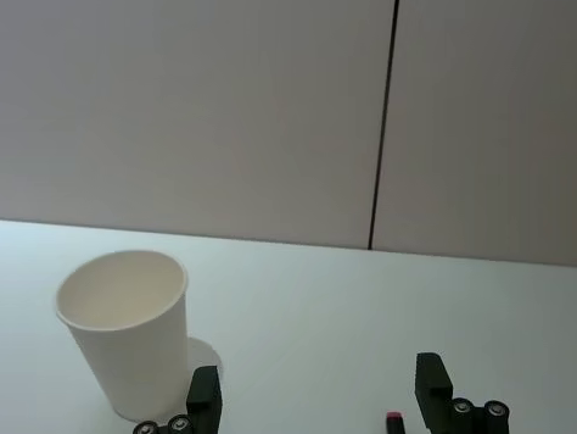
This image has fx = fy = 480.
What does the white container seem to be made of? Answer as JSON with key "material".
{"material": "paper"}

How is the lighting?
The lighting is soft, with the wall looking dimmer than the pale surface in front of it.

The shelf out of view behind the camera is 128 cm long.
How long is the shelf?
128 cm long

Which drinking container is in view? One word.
Cup

Distance of the white paper cup at (127, 330) from the lens? Measure in centimeters.
Close to 30.5 cm.

